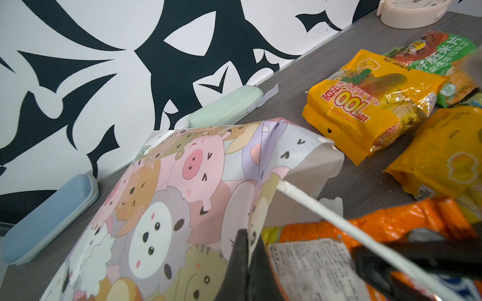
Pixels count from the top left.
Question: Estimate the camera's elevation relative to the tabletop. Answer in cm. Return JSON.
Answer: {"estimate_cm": 27.5}

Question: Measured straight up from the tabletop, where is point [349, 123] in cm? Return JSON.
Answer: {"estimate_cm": 4.8}

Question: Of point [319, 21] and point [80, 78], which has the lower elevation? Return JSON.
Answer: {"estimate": "point [319, 21]"}

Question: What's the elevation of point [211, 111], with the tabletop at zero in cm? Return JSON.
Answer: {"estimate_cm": 4.1}

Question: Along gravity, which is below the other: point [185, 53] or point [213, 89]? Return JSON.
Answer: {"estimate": "point [213, 89]"}

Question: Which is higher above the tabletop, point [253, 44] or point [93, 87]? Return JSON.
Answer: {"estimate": "point [93, 87]"}

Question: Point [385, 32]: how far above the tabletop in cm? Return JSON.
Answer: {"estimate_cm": 0.0}

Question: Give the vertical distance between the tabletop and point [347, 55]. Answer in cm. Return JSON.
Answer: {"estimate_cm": 0.0}

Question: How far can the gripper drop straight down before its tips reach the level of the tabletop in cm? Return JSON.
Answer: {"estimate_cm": 17.3}

